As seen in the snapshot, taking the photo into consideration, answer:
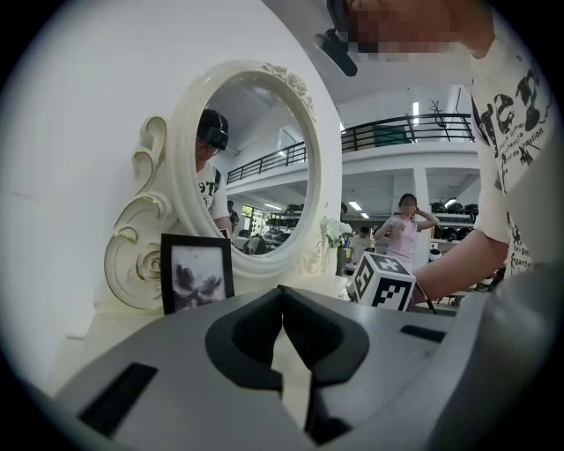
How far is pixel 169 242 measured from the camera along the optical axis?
0.15 m

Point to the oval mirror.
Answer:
(256, 167)

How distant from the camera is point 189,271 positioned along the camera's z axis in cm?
17.0

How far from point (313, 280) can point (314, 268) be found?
5.5 cm

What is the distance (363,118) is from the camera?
2962 millimetres

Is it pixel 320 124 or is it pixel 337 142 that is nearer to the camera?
pixel 320 124

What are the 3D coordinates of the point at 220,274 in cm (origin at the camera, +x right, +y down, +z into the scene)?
(-10.3, 8.4, 20.5)

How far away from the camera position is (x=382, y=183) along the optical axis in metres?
2.78

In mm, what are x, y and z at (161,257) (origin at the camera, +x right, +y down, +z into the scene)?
(-164, 46, 143)

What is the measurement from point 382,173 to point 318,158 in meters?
2.72

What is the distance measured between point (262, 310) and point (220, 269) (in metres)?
0.16

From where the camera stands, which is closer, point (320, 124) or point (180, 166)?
point (180, 166)

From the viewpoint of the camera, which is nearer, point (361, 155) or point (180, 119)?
point (180, 119)

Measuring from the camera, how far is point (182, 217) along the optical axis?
18.6 centimetres

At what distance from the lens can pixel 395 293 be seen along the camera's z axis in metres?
0.13

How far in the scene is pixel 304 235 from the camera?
48.1 centimetres

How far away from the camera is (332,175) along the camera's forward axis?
671 millimetres

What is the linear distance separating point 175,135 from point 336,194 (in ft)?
2.42
